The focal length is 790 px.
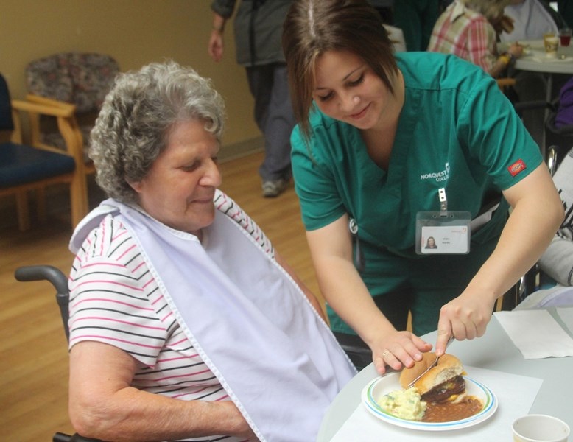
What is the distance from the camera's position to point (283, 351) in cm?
163

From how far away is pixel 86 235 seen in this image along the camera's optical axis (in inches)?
62.2

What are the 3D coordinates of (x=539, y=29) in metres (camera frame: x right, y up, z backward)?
(1.80, 1.37, -5.65)

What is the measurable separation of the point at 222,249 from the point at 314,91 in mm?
405

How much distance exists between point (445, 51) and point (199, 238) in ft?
10.9

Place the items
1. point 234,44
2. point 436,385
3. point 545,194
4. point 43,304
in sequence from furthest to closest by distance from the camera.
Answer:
1. point 234,44
2. point 43,304
3. point 545,194
4. point 436,385

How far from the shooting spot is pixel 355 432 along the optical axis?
1.29 m

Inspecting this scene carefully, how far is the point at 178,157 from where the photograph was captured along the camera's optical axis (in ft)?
5.22

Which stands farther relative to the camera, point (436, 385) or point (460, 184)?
point (460, 184)

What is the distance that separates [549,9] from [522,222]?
4708 millimetres

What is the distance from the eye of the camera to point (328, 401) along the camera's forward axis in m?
1.66

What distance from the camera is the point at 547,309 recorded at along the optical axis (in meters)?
1.69

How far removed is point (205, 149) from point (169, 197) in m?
0.12

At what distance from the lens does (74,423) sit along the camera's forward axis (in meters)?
1.41

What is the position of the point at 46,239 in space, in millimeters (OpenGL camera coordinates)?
(-1359, -106, -4492)

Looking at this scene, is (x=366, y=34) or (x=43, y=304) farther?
(x=43, y=304)

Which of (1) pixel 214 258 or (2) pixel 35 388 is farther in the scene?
(2) pixel 35 388

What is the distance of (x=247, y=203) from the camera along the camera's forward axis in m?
4.98

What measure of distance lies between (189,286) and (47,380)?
1.65 m

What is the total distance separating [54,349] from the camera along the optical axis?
10.5 feet

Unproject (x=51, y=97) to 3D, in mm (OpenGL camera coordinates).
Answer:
(-1408, 741, -4758)

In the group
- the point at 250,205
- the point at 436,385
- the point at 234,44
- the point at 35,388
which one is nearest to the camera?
the point at 436,385

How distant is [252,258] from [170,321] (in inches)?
13.7
